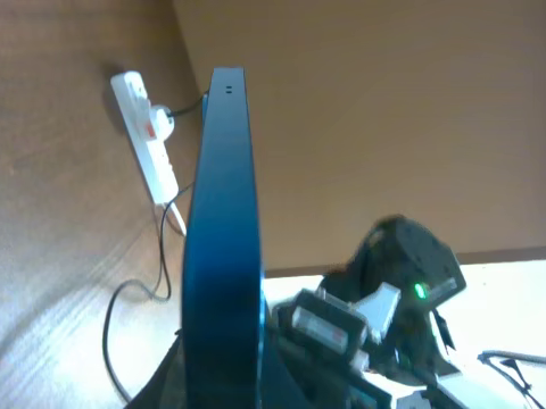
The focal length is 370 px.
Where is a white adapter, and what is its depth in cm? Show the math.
Position in the image: (149, 124)
Endpoints: (131, 71), (175, 195)
Apparent size = √((175 − 131)² + (195 − 71)²) = 132 px
Real size ≈ 20.5 cm
Distance = focal length × real size / apparent size = 370 × 20.5 / 132 = 57.5 cm
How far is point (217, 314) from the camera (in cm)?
6.0
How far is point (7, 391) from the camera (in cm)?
30.4
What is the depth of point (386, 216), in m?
0.945
